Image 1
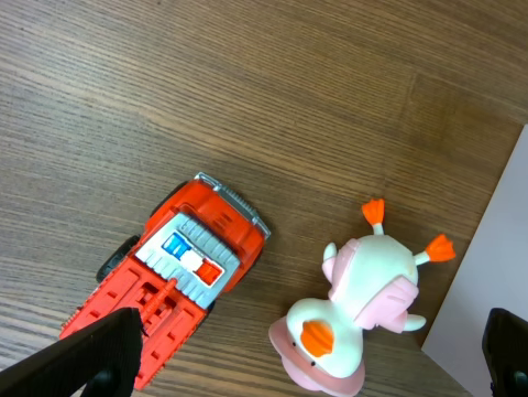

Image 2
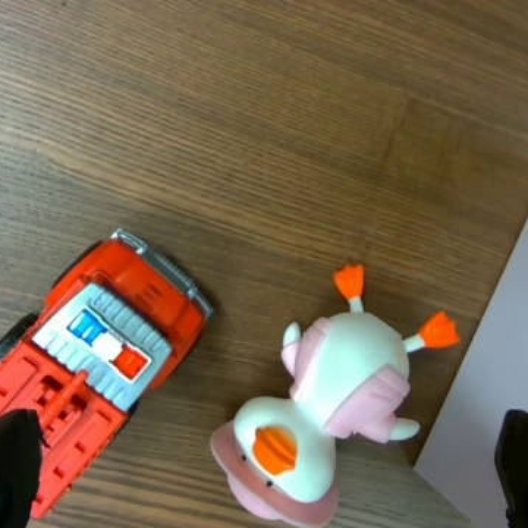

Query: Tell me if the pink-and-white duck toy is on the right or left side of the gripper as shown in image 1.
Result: right
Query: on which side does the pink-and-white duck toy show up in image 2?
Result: right
